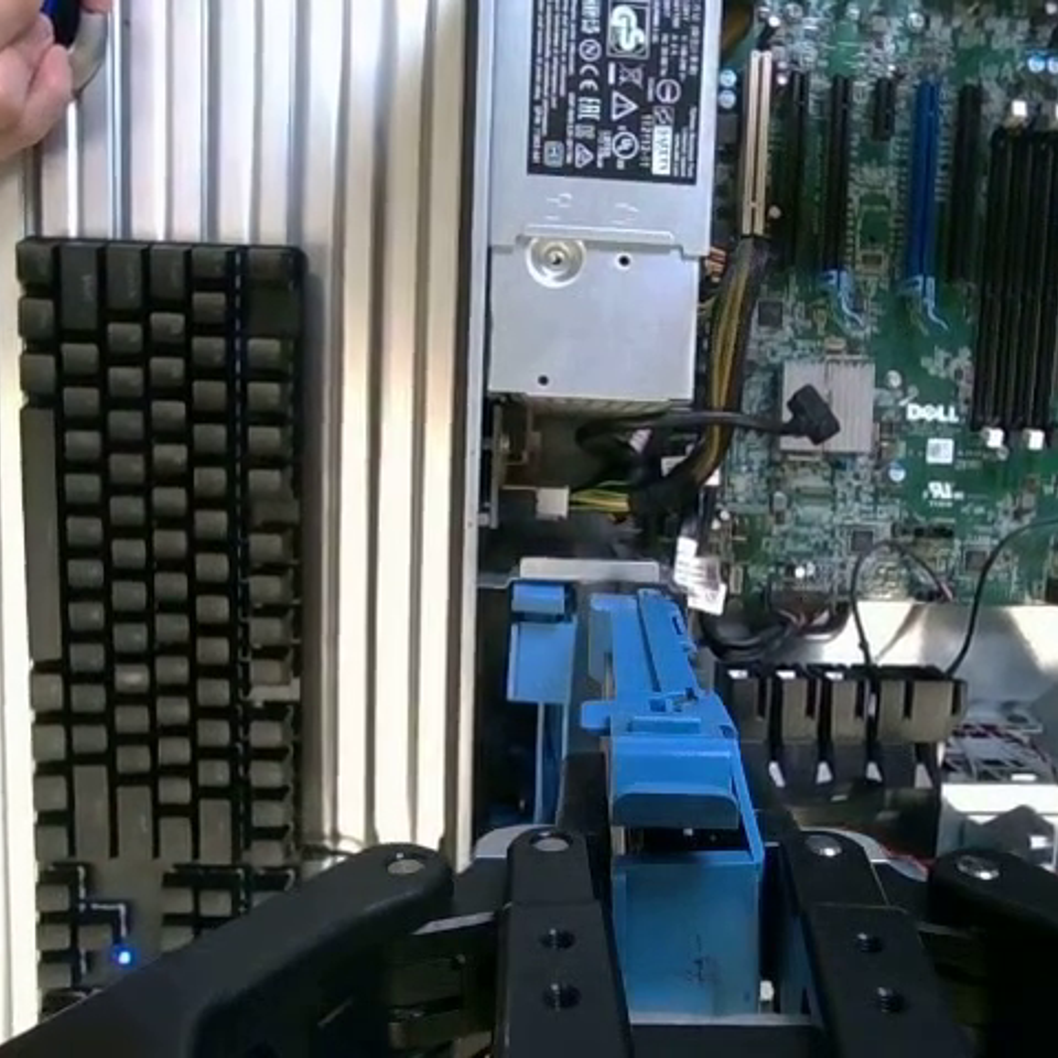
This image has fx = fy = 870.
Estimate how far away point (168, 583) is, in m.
0.391
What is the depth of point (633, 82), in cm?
25.4
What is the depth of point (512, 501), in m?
0.290
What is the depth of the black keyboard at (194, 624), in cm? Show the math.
Actual span ~ 12.1 cm
Opposite edges: (29, 624), (298, 624)
Apparent span = 298 - 29 = 269 px
Distance from the camera = focal length * actual span / apparent span = 870 * 12.1 / 269 = 39.1 cm
